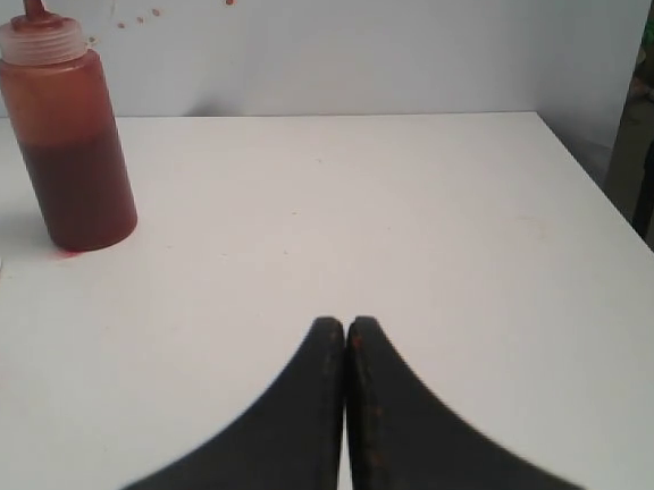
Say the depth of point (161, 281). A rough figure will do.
approx. 427 mm
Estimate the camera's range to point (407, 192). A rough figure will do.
approx. 539 mm
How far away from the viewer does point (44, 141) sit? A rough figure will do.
approx. 412 mm
